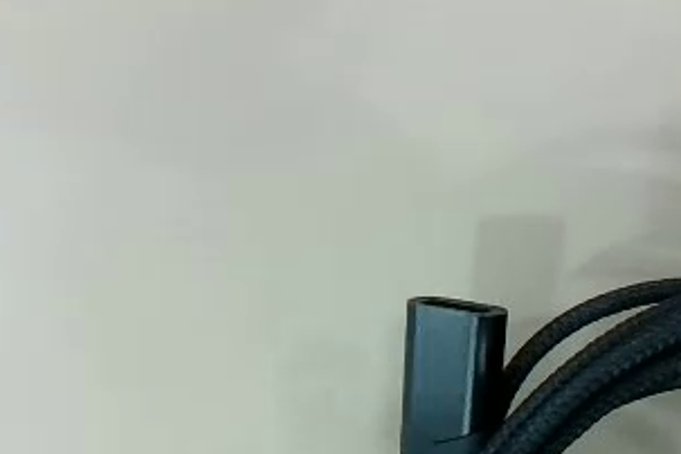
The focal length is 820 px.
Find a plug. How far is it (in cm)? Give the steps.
Pixel: (452, 369)
Endpoints: (402, 396), (497, 403)
Apparent size = √((497 - 402)² + (403 - 396)²) = 95 px
True size ≈ 1.6 cm
Depth = focal length · true size / apparent size = 820 · 1.6 / 95 = 13.8 cm
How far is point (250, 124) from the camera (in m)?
0.171
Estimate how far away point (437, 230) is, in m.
0.170
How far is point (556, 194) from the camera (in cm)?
16.4
